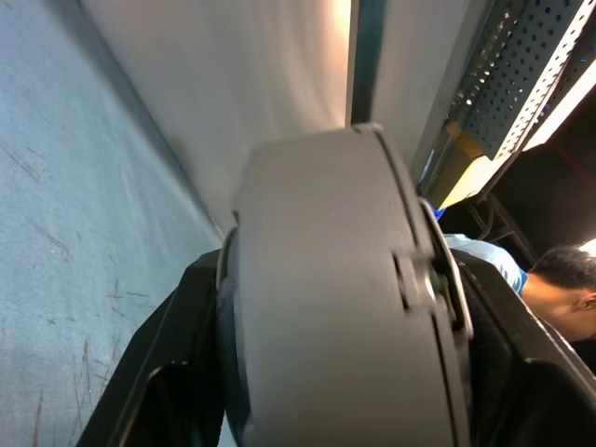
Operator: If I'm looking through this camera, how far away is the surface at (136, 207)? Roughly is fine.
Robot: 38 centimeters
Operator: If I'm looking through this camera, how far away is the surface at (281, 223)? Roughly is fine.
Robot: 7 centimeters
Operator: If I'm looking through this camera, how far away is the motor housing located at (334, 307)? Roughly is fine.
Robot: 6 centimeters
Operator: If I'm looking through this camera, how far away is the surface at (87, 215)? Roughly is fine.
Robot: 26 centimeters
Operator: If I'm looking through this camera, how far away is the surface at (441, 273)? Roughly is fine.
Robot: 7 centimeters
